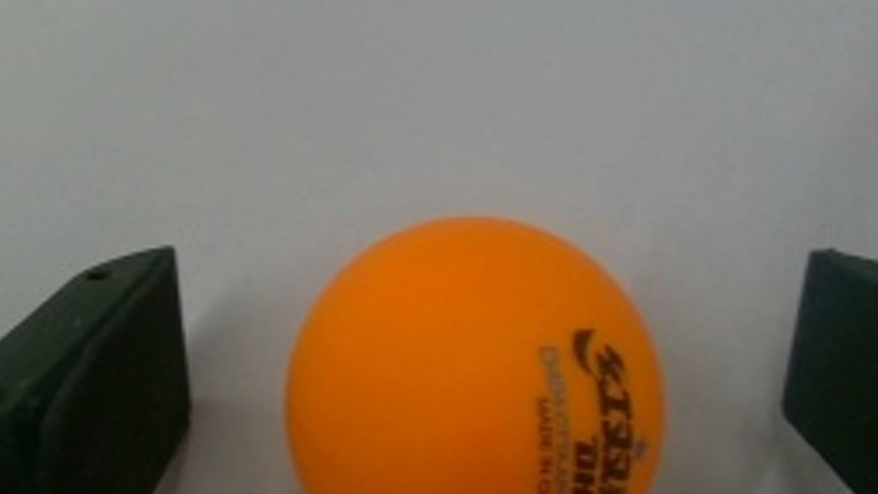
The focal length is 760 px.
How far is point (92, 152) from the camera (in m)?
0.119
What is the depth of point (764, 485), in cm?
10.1
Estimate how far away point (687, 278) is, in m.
0.115
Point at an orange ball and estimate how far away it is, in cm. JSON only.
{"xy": [473, 380], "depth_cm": 6.5}
